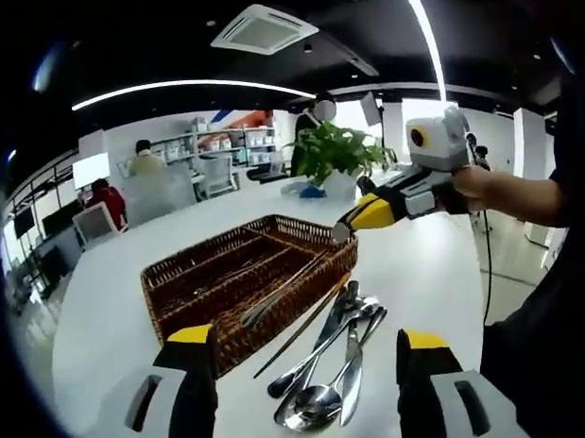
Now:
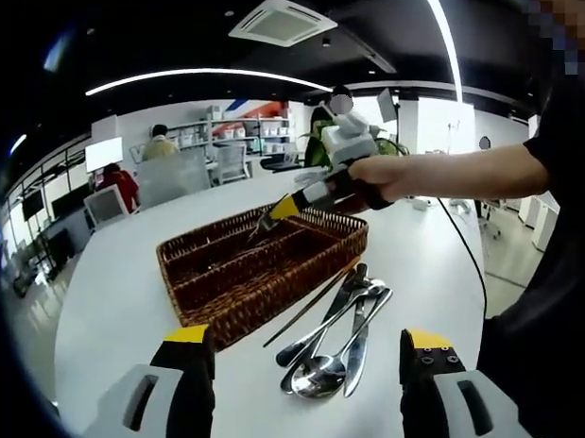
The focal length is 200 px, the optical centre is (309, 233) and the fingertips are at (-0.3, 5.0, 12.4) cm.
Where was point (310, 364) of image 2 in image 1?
[302, 399]
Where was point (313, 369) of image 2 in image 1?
[305, 404]
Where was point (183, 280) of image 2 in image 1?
[168, 310]
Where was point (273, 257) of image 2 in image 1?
[259, 280]
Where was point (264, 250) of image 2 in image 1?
[248, 274]
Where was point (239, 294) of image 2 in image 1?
[226, 322]
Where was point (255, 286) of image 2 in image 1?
[242, 312]
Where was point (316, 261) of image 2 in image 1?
[304, 284]
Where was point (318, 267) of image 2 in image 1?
[306, 290]
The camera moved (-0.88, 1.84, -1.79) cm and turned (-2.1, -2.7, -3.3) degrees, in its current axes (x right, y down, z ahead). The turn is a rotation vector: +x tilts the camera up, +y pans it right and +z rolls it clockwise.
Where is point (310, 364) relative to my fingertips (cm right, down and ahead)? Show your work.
Match in image 1: (302, 399)
Lens distortion: too large to triangulate
Depth by eye ≈ 15.0 cm
Right of the camera ≈ 0.1 cm
Down from the camera ≈ 11.7 cm
From the fingertips = (right, down, depth) - fingertips = (0.1, 11.7, 15.0) - (-0.3, 5.0, 12.4) = (0.4, 6.7, 2.6) cm
Would the fingertips close on that exact spot? no
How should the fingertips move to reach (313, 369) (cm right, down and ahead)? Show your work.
Match in image 1: (305, 404)
Lens distortion: too large to triangulate
Depth by eye ≈ 14.4 cm
Right of the camera ≈ 0.3 cm
Down from the camera ≈ 11.8 cm
From the fingertips = (right, down, depth) - fingertips = (0.3, 11.8, 14.4) - (-0.3, 5.0, 12.4) = (0.6, 6.8, 2.0) cm
Would the fingertips close on that exact spot? no
